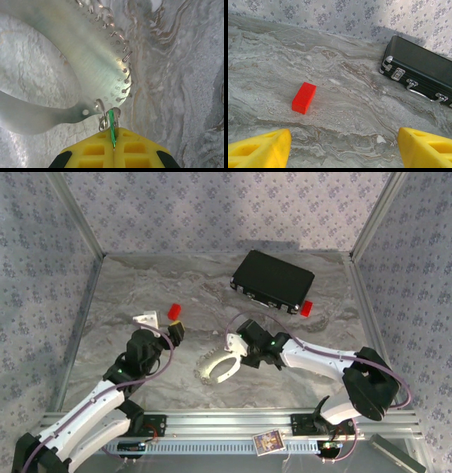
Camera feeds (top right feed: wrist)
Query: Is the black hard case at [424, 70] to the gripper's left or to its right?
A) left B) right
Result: B
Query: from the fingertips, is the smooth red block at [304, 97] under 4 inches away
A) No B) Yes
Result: A
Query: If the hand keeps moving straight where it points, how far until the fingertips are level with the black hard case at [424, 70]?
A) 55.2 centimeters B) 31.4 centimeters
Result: B
